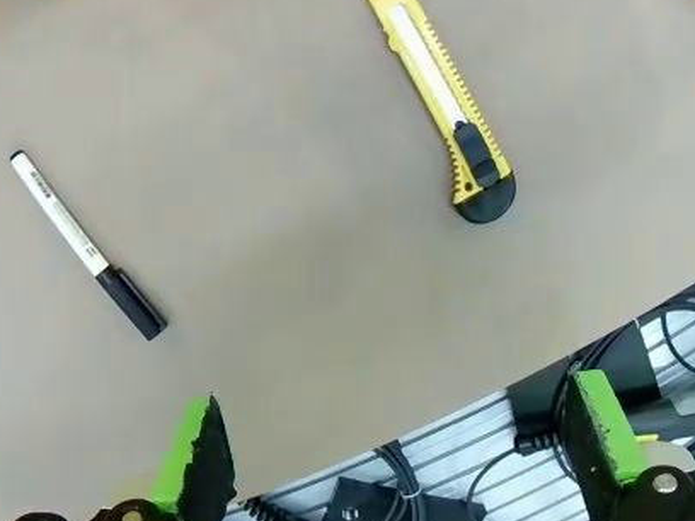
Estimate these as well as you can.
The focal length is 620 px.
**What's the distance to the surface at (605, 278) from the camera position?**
359 mm.

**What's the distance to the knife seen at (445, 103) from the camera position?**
324 mm.

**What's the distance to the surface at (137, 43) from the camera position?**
315 mm.

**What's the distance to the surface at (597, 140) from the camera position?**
336 mm.

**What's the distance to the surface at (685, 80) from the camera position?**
326 mm.

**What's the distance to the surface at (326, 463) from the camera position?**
391 mm.

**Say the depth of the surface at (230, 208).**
343 mm.

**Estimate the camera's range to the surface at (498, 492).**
571 mm.

